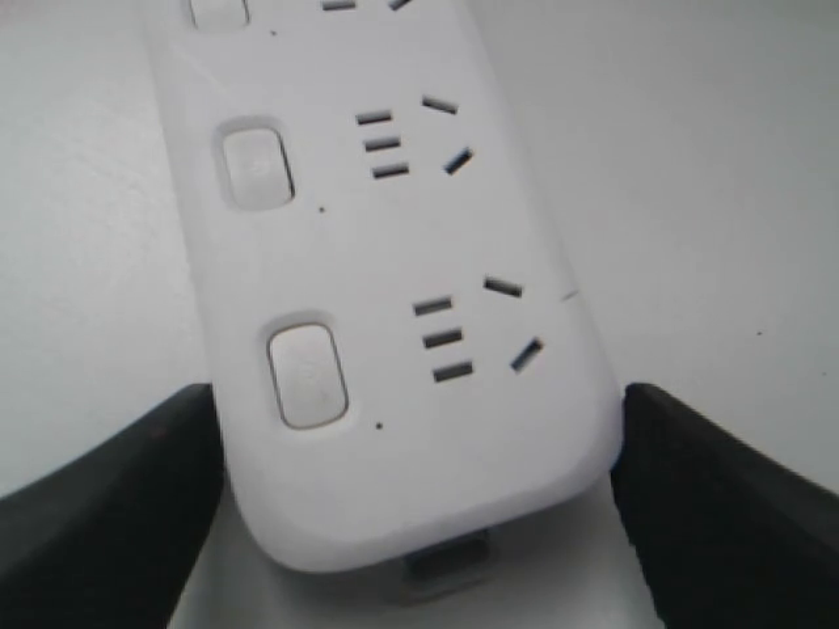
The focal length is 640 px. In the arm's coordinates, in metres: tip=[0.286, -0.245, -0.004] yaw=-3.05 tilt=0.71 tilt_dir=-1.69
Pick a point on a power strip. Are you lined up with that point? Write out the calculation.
Power strip: at (392, 248)
Spot straight below the gripper: (426, 457)
Gap right in the image: about -0.010 m
Gap up in the image: about 0.032 m
Image right, in the arm's axes = (cos(yaw), sin(yaw)) = (cos(-3.05), sin(-3.05)) = (-0.996, -0.091)
Image up, in the arm's axes = (-sin(yaw), cos(yaw)) = (0.091, -0.996)
Move = gap right * image right + gap up * image up = -0.010 * (-0.996, -0.091) + 0.032 * (0.091, -0.996) = (0.013, -0.031) m
Target = tip + move = (0.286, -0.245) + (0.013, -0.031) = (0.299, -0.276) m
Length of the move = sqrt(0.013^2 + (-0.031)^2) = 0.034 m
Lined up (within 0.02 m)? 0.034 >= 0.02, so no
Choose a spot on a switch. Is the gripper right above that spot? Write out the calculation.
Switch: at (306, 375)
Spot straight below the gripper: (426, 457)
Gap right in the image: about -0.023 m
Gap up in the image: about 0.010 m
Image right, in the arm's axes = (cos(yaw), sin(yaw)) = (cos(-3.05), sin(-3.05)) = (-0.996, -0.091)
Image up, in the arm's axes = (-sin(yaw), cos(yaw)) = (0.091, -0.996)
Move = gap right * image right + gap up * image up = -0.023 * (-0.996, -0.091) + 0.010 * (0.091, -0.996) = (0.024, -0.008) m
Target = tip + move = (0.286, -0.245) + (0.024, -0.008) = (0.310, -0.253) m
Length of the move = sqrt(0.024^2 + (-0.008)^2) = 0.025 m
Lined up (within 0.02 m)? 0.025 >= 0.02, so no
